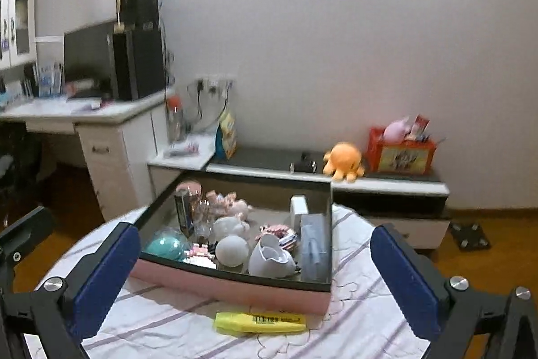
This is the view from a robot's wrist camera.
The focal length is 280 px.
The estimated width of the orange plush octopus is 183 mm.
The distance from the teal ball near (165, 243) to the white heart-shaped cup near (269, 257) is 149 mm.
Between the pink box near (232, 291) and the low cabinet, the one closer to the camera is the pink box.
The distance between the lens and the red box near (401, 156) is 1189 mm.
